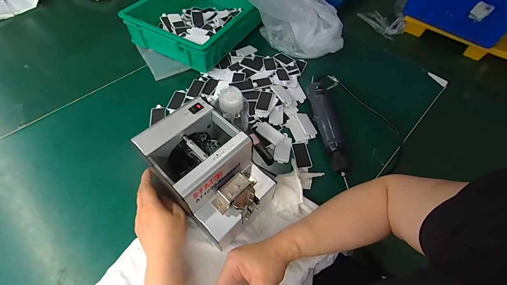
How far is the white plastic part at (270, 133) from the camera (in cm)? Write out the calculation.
Edges: (257, 123), (281, 141)
Real size across the view: about 6.5 cm
Size in the image = sqrt((281 - 257)^2 + (141 - 123)^2) = 30 px
Focal length: about 230 px
Depth = focal length * real size / size in the image = 230 * 6.5 / 30 = 49.8 cm
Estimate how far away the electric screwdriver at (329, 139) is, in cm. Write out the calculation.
Edges: (312, 81), (348, 187)
Real size across the view: about 24.3 cm
Size in the image = sqrt((348 - 312)^2 + (187 - 81)^2) = 112 px
Depth = focal length * real size / size in the image = 230 * 24.3 / 112 = 49.9 cm
